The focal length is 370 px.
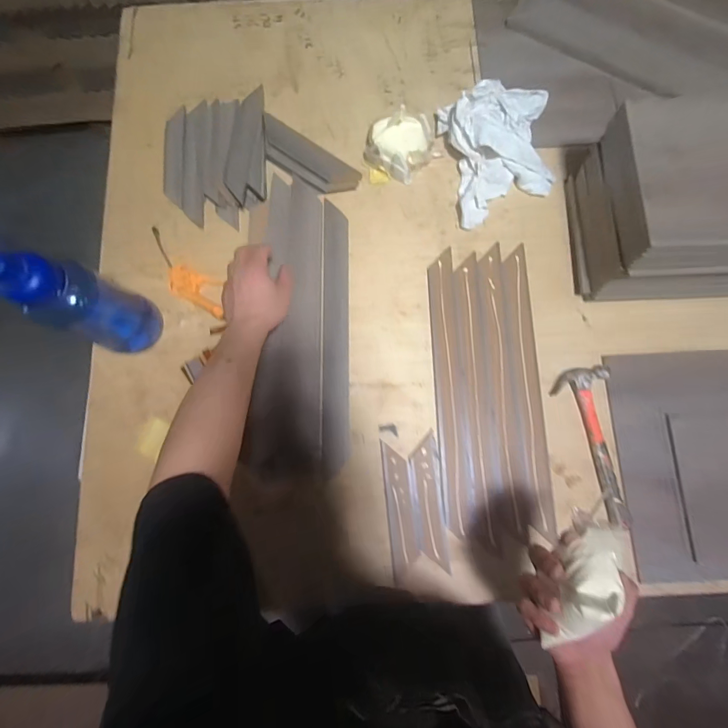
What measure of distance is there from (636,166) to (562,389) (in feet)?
1.16

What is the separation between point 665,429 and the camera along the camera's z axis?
2.113 ft

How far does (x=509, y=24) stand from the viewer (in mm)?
787

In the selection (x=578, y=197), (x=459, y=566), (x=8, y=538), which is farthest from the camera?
(x=8, y=538)

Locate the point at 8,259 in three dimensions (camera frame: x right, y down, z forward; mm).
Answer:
(-419, -123, 435)

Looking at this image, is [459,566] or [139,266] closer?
[459,566]

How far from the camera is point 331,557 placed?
616 mm

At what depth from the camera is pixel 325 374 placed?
65.9 cm

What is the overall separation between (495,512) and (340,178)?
0.66 m

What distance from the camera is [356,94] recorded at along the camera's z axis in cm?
76.7

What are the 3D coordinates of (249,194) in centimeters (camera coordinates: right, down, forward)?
(-21.7, -32.3, 70.3)

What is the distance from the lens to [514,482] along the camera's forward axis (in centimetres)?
61.7

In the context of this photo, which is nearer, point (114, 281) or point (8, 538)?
point (114, 281)

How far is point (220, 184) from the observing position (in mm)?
691

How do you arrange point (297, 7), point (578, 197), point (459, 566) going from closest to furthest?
point (459, 566), point (578, 197), point (297, 7)

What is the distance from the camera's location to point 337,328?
0.68 meters

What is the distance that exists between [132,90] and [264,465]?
2.702ft

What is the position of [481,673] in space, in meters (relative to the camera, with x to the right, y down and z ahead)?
(0.217, 0.572, 0.681)

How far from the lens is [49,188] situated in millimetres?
1843

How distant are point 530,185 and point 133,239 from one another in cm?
76.9

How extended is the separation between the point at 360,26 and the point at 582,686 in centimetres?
117.6

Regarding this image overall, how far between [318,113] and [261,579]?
34.79 inches
